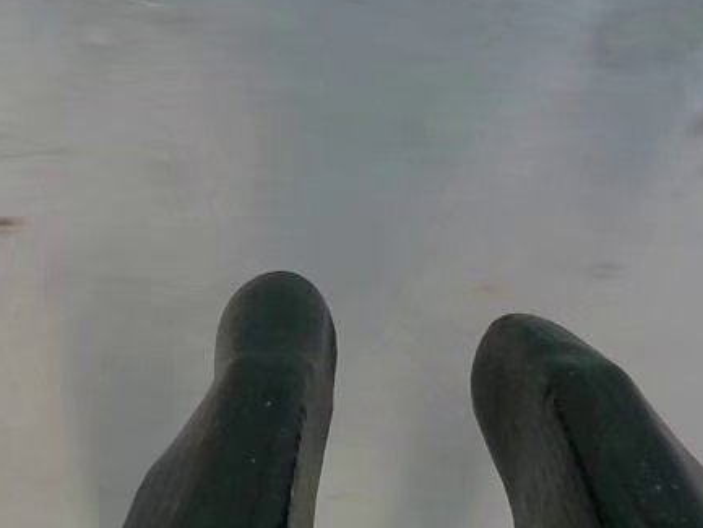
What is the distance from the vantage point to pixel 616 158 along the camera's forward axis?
0.419 metres

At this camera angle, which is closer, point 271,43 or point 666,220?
point 271,43

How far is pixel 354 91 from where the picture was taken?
1.233ft

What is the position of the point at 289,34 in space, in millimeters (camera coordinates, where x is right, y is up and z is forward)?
(-33, 122, 356)

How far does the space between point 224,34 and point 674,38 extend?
0.255 metres

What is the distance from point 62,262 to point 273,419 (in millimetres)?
389

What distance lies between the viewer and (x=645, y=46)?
38.1 cm

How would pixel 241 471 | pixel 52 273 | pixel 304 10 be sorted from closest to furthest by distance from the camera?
pixel 241 471, pixel 304 10, pixel 52 273

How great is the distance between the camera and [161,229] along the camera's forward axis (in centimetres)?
40.7

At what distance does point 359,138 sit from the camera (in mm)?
392

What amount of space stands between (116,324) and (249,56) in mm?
202

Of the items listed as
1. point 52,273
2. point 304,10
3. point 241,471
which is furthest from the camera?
point 52,273

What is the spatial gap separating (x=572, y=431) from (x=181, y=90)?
33.8cm

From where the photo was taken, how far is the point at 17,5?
332 millimetres

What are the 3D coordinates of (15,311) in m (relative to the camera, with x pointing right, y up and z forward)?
(-0.219, -0.031, 0.429)

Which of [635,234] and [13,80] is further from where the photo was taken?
[635,234]

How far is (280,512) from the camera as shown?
0.057 metres

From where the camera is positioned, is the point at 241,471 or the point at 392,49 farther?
the point at 392,49

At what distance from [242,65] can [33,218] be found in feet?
0.514

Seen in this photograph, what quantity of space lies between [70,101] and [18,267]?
0.117 metres

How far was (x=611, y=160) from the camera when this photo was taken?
1.375ft

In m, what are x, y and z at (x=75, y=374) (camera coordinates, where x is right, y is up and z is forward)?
(-0.195, -0.078, 0.463)

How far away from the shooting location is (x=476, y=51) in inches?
14.63
